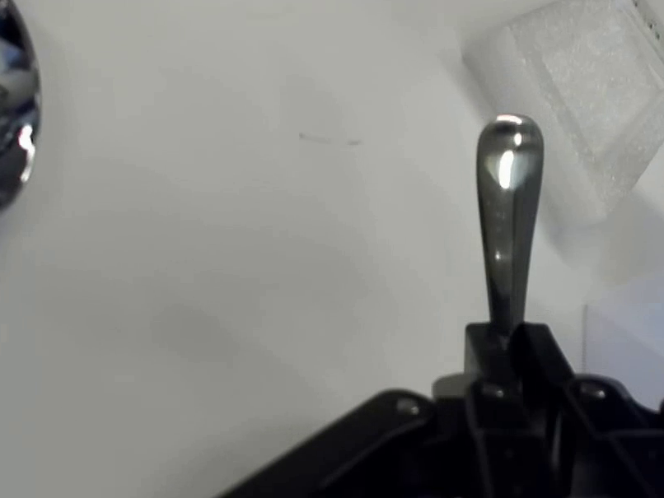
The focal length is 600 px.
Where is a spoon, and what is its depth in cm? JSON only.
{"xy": [509, 197], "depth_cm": 17.4}
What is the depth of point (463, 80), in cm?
31.8
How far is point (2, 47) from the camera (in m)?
0.135
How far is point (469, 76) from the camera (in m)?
0.322
